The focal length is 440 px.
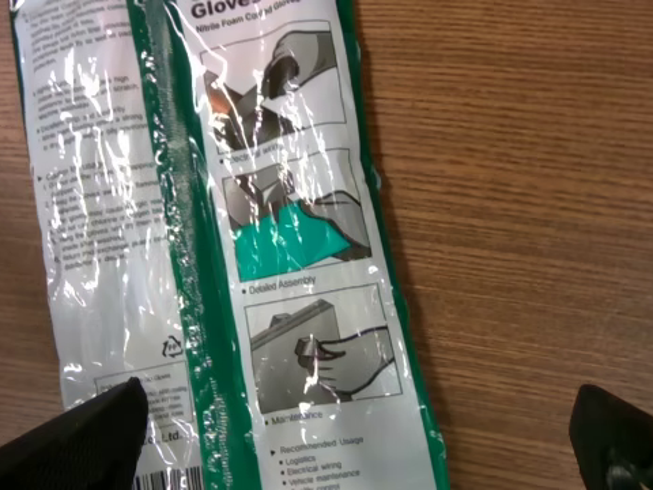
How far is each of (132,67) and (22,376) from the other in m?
0.13

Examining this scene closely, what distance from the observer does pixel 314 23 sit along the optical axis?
0.523ft

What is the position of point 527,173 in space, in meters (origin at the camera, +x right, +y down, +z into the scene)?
(0.073, -0.026, 0.156)

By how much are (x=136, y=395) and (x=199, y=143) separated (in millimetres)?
99

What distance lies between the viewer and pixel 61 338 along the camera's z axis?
0.566 feet

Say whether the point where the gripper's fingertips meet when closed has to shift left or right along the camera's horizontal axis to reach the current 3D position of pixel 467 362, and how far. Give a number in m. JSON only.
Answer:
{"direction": "right", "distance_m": 0.044}

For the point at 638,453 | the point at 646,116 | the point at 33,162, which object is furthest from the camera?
the point at 33,162

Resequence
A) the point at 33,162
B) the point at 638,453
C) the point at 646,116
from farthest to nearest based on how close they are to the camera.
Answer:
the point at 33,162, the point at 646,116, the point at 638,453

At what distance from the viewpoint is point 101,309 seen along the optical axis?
0.17m

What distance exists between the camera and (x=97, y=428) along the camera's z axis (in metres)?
0.08

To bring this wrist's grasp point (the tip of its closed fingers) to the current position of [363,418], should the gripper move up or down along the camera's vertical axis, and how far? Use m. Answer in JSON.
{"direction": "down", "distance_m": 0.025}

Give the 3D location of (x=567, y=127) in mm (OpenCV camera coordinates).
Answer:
(88, -43, 153)

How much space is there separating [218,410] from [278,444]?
25 millimetres

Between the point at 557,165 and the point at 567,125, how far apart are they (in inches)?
0.59

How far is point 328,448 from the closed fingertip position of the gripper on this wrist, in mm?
68

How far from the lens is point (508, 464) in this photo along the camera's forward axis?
0.15m

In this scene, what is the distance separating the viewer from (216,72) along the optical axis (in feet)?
0.54

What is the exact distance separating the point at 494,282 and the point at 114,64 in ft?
0.54

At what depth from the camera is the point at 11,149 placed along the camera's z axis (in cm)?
19.5

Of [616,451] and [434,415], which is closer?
[616,451]

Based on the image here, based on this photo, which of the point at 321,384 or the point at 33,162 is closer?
the point at 321,384

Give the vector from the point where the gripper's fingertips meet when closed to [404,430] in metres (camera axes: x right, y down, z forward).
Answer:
(0.020, 0.029, 0.054)

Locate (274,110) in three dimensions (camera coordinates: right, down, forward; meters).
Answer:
(-0.018, -0.048, 0.158)

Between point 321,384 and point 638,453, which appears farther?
point 321,384

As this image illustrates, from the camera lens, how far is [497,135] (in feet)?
0.52

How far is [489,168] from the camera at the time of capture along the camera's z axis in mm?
159

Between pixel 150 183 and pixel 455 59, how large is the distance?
0.403 feet
